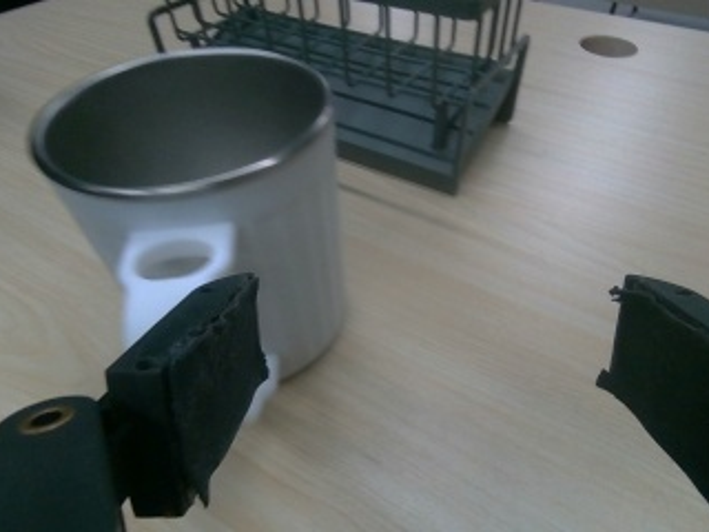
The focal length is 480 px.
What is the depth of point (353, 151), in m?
0.296
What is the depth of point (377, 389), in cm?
19.3
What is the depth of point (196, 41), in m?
0.331
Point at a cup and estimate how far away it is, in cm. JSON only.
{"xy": [182, 147], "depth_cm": 18.1}
